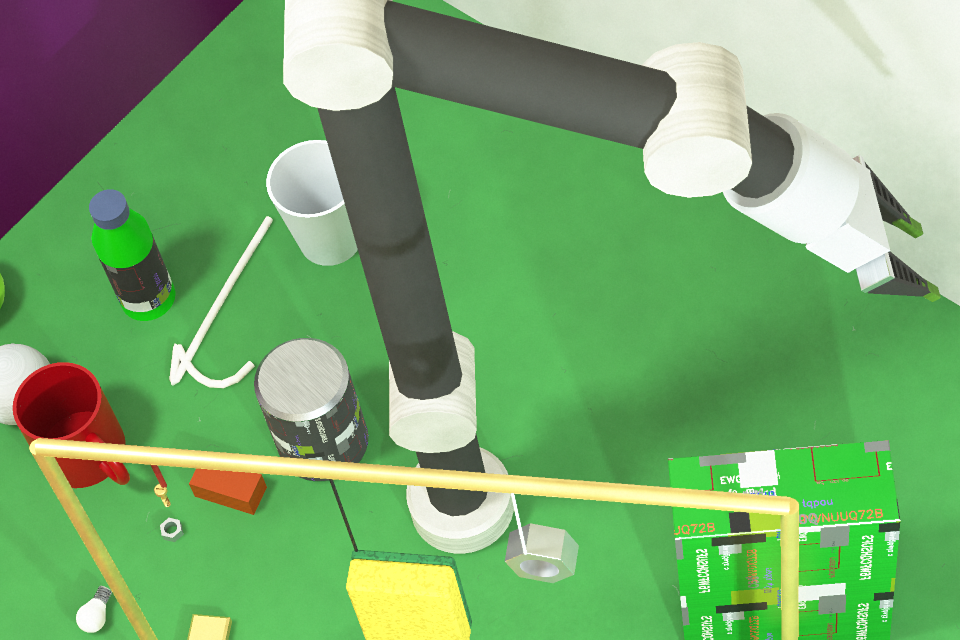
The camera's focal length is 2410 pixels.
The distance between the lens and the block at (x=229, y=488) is 191 cm.
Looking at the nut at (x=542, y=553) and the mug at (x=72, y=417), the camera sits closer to the nut.
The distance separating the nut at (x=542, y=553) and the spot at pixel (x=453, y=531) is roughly 37 cm.
